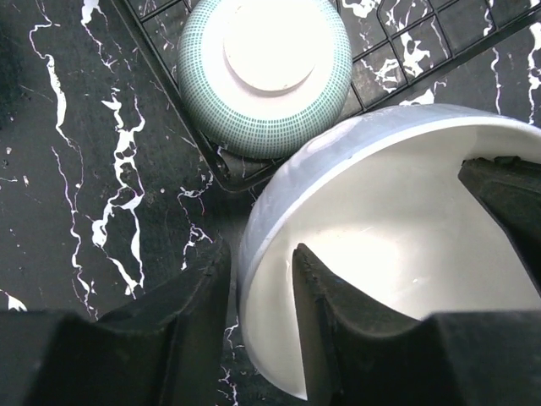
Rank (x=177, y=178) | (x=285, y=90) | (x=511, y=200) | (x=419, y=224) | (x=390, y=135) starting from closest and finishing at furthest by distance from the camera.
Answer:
(x=390, y=135) → (x=511, y=200) → (x=419, y=224) → (x=285, y=90) → (x=177, y=178)

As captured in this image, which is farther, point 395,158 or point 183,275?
point 395,158

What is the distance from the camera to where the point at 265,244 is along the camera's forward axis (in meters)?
0.098

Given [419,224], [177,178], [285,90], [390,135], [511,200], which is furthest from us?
[177,178]

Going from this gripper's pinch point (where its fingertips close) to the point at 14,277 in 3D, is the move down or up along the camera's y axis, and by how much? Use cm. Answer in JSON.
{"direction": "down", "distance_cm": 3.8}

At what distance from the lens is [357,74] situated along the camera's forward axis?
0.269m

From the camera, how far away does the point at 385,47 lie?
0.880 ft

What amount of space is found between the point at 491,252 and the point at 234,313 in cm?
19.8

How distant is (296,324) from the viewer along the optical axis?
90mm

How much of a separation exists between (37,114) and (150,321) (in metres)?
0.248

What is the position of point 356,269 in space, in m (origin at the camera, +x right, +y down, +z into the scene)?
(0.039, 0.030, 0.166)

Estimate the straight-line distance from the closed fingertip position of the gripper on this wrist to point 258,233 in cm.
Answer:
4.6

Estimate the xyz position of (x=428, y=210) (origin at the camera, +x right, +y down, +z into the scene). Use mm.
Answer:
(68, 3, 157)

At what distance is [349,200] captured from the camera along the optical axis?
15.3cm

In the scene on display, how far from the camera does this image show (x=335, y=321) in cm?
7.1

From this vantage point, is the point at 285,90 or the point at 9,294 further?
the point at 9,294

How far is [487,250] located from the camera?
14.9cm

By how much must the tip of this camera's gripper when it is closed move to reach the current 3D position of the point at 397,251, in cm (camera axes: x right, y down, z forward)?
(6.2, 0.3, 1.6)

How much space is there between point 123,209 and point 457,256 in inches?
8.74

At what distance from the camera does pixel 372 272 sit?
0.166 metres

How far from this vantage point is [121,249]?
27.5cm

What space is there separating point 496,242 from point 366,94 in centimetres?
16.0

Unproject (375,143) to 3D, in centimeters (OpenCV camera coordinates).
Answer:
(2.7, -1.5, 9.3)

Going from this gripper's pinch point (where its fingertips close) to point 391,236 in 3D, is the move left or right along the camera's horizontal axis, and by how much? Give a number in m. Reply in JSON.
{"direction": "right", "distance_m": 0.059}

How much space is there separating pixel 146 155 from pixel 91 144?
4.0 centimetres

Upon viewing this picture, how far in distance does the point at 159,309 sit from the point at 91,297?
235mm
